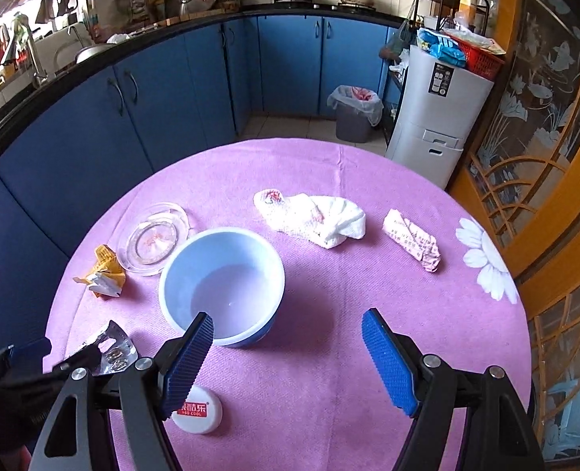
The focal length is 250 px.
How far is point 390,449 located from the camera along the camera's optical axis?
119 millimetres

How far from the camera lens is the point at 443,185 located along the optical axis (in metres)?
1.065

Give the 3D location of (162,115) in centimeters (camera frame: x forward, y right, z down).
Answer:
(63.7, -39.8, -38.5)

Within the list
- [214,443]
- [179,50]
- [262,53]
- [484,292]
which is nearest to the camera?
[214,443]

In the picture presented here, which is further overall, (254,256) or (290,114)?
(290,114)

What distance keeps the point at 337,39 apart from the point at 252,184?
1360 mm

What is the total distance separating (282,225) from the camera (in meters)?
0.233

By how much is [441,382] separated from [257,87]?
1700mm

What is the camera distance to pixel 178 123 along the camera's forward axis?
2.421 feet

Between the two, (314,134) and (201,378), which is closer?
(201,378)

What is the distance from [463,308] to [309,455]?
18.4cm

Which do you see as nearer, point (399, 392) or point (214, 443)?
point (399, 392)

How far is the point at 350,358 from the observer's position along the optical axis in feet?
0.545

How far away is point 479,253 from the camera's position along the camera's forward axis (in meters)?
0.219

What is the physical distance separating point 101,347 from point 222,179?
229 millimetres

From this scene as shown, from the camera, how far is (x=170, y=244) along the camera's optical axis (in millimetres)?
231

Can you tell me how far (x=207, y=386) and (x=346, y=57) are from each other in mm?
1582

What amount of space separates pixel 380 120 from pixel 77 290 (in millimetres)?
1636

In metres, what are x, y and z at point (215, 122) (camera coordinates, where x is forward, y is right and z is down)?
(1.038, -0.348, -0.538)

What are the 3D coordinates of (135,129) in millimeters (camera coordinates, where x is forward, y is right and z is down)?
(531, -419, -297)

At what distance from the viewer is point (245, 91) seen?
133.1 centimetres

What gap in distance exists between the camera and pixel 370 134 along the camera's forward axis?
4.732ft

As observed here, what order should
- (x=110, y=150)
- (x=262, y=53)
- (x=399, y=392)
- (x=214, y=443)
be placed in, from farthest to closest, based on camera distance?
(x=262, y=53), (x=110, y=150), (x=214, y=443), (x=399, y=392)
